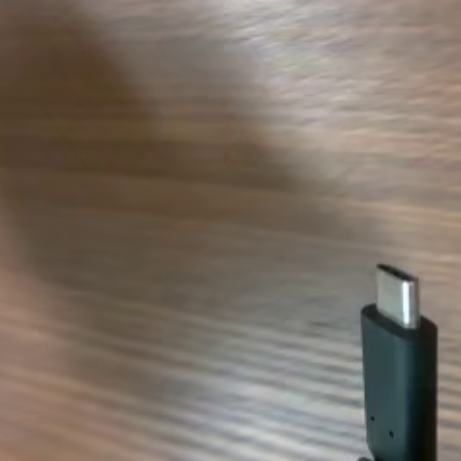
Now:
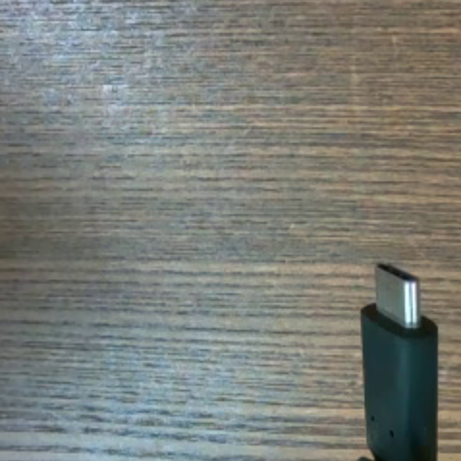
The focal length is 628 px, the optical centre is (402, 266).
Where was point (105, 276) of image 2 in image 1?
[445, 223]
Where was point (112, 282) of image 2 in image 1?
[450, 228]
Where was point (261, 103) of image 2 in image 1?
out of view
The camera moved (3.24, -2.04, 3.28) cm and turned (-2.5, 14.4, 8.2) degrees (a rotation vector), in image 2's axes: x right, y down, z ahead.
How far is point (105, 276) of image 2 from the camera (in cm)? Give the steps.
In image 1: (445, 223)
Lens distortion: small
Corrected for the turn = (445, 223) rotated by (2.5, -14.4, -8.2) degrees = (277, 200)
Shift in x = 277 − 105 = 172 px
Pixels from centre = 277 − 402 = -125 px
Depth = (focal length × move right − pixels from centre × move ahead) / shift = (628 × 3.24 − (-125) × 3.28) / 172 = (2034.72 − (-410)) / 172 = 2444.72 / 172 = 14.2 cm
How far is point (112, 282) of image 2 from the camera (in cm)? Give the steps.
In image 1: (450, 228)
Lens distortion: small
Corrected for the turn = (450, 228) rotated by (2.5, -14.4, -8.2) degrees = (283, 205)
Shift in x = 283 − 112 = 171 px
Pixels from centre = 283 − 402 = -119 px
Depth = (focal length × move right − pixels from centre × move ahead) / shift = (628 × 3.24 − (-119) × 3.28) / 171 = (2034.72 − (-390.32)) / 171 = 2425.04 / 171 = 14.2 cm
